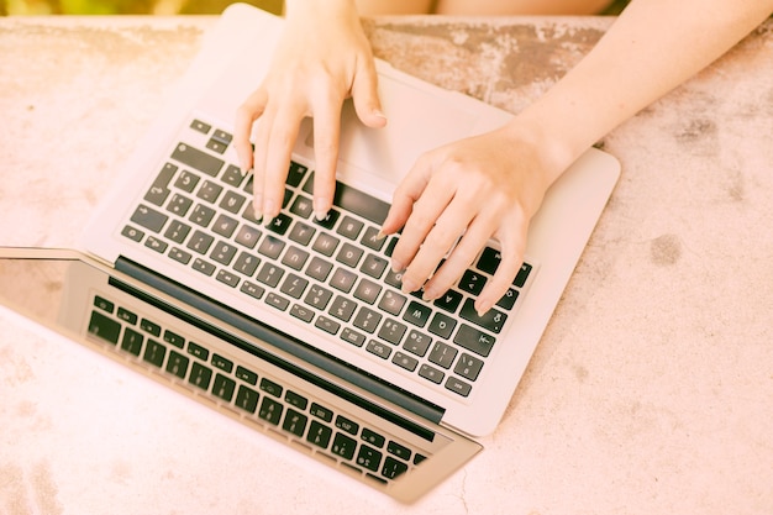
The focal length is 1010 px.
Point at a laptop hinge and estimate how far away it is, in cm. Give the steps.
Location: (280, 341)
Endpoints: (115, 264), (441, 418)
Apparent size = sqrt((441 - 115)**2 + (418 - 264)**2) = 361 px
Actual size ~ 25.8 cm
Distance from the camera = focal length * actual size / apparent size = 1010 * 25.8 / 361 = 72.2 cm
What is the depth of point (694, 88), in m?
0.804
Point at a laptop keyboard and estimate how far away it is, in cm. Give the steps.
Location: (317, 264)
Endpoints: (154, 183), (492, 350)
Apparent size = sqrt((492 - 154)**2 + (350 - 183)**2) = 377 px
Actual size ~ 27.4 cm
Distance from the camera = focal length * actual size / apparent size = 1010 * 27.4 / 377 = 73.4 cm
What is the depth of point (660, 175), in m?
0.780
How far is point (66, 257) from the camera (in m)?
0.750
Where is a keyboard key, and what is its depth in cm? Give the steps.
Location: (356, 201)
Endpoints: (306, 180), (385, 215)
Apparent size = sqrt((385 - 306)**2 + (215 - 180)**2) = 86 px
Actual size ~ 6.4 cm
Distance from the camera = focal length * actual size / apparent size = 1010 * 6.4 / 86 = 75.2 cm
